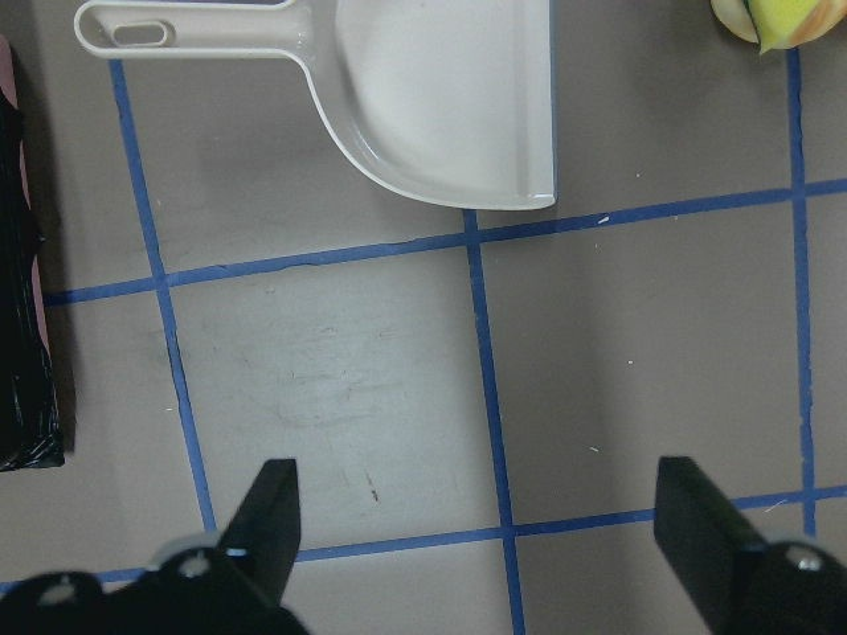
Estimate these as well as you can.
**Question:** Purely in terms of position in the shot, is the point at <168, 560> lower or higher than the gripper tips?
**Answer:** lower

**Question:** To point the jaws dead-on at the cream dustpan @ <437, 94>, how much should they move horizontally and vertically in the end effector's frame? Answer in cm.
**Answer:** 1.7 cm to the left; 13.5 cm up

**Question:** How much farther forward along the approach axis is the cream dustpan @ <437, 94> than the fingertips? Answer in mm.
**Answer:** 316 mm

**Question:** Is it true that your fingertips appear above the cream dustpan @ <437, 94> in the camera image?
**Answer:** no

